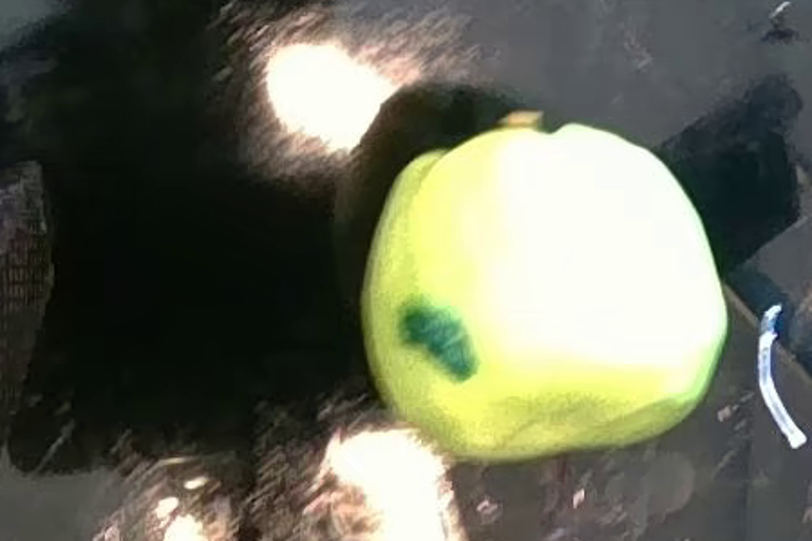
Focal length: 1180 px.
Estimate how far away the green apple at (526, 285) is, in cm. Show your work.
Real size ≈ 3.3 cm
Opposite edges: (360, 310), (714, 257)
Apparent size = √((714 - 360)² + (310 - 257)²) = 358 px
Distance = focal length × real size / apparent size = 1180 × 3.3 / 358 = 10.9 cm
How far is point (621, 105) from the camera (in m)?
0.134
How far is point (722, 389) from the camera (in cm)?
14.5
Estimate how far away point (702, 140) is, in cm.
13.6
